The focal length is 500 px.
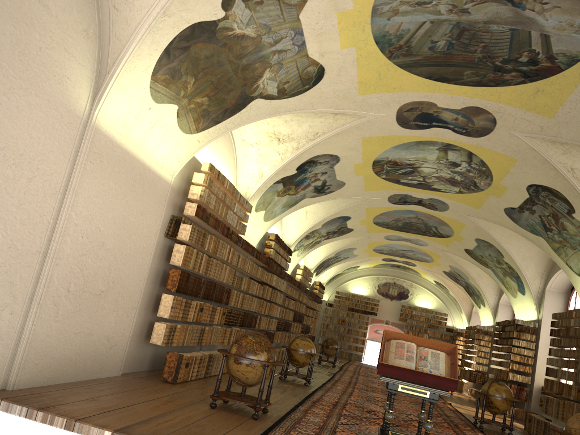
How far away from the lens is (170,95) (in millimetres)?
9006

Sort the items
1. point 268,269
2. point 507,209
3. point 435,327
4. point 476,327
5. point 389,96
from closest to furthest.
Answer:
1. point 389,96
2. point 507,209
3. point 268,269
4. point 476,327
5. point 435,327

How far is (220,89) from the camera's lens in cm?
981

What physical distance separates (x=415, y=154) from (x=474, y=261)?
1208 centimetres

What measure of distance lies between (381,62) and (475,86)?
2.21 meters

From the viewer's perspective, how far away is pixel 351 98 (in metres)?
11.9

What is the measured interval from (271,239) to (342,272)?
20361 millimetres

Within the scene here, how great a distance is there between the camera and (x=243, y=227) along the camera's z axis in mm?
14509

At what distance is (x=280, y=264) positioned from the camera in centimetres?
2030

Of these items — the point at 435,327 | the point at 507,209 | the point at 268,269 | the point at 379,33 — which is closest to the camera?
the point at 379,33

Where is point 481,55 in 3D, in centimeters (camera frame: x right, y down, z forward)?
(371, -333, 974)

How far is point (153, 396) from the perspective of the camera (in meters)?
8.73

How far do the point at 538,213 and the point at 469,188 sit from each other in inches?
91.1

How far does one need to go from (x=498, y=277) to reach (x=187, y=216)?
1782 centimetres

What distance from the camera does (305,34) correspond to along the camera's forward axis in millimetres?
9212

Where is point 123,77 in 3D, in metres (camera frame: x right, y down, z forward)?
(-2.60, -2.34, 7.82)

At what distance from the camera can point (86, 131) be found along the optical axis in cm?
767

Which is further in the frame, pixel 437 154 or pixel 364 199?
pixel 364 199

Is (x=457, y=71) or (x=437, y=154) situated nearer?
(x=457, y=71)

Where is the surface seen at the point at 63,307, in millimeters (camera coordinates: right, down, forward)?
(-3532, 1253, 7838)

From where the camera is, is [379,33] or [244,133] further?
[244,133]

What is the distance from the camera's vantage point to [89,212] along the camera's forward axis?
8060 millimetres

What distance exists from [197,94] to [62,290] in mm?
4297
